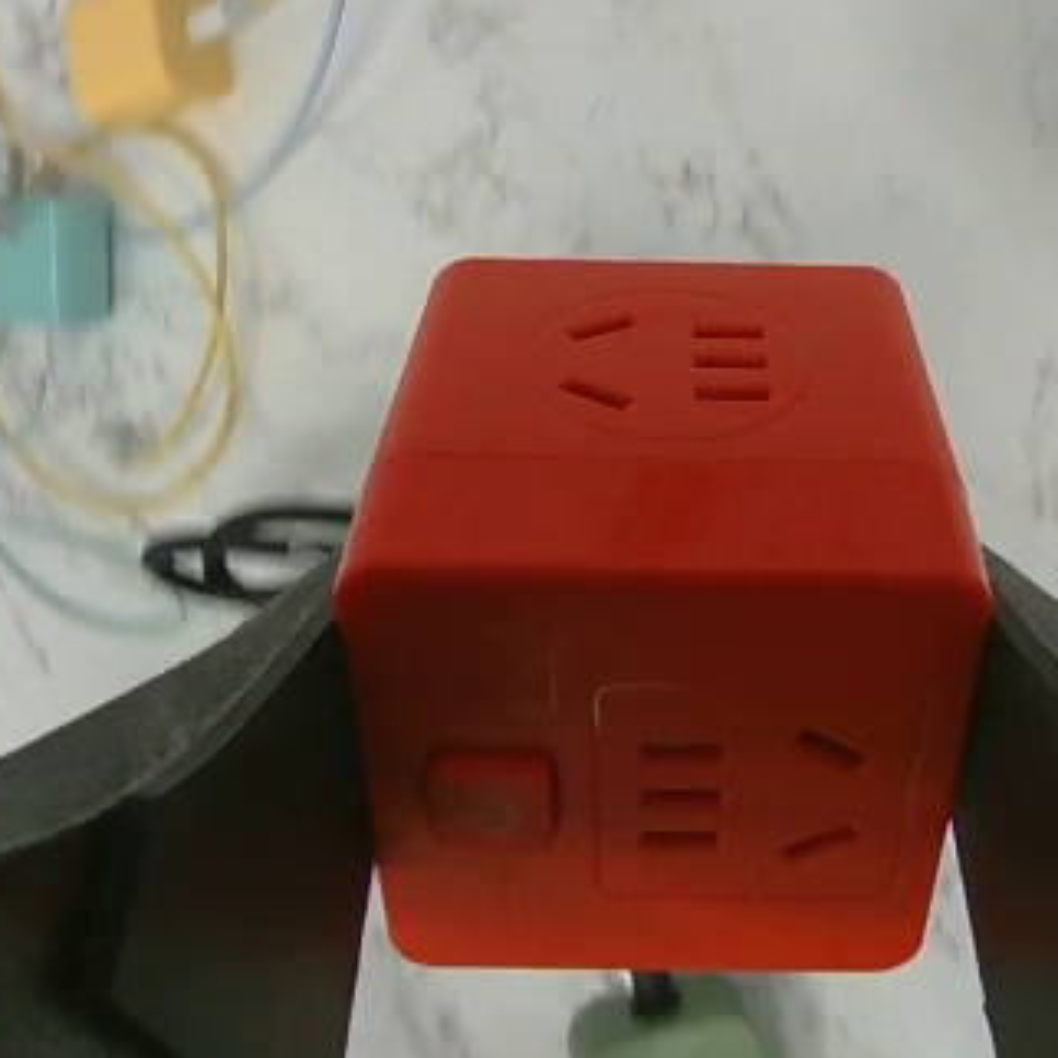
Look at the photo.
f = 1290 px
Q: Reading this image like a line of English text, which would you reach first, the teal plug @ x=44, y=264 or the red cube socket?
A: The teal plug
Q: Suppose a sound pulse were emitted from the camera. Which would it hit sooner, the red cube socket or the yellow plug @ x=169, y=41?
A: The red cube socket
Q: If this photo were rotated a quarter turn counterclockwise, would the yellow plug @ x=169, y=41 end up above or below the red cube socket?
A: Below
Q: Sorting by position in the frame with the highest in the image listed first, which of the red cube socket or the yellow plug @ x=169, y=41 comes first?
A: The yellow plug
Q: If I tell someone to run a cable straight from the camera to one object, which needs less cable, the red cube socket or the yellow plug @ x=169, y=41?
A: The red cube socket
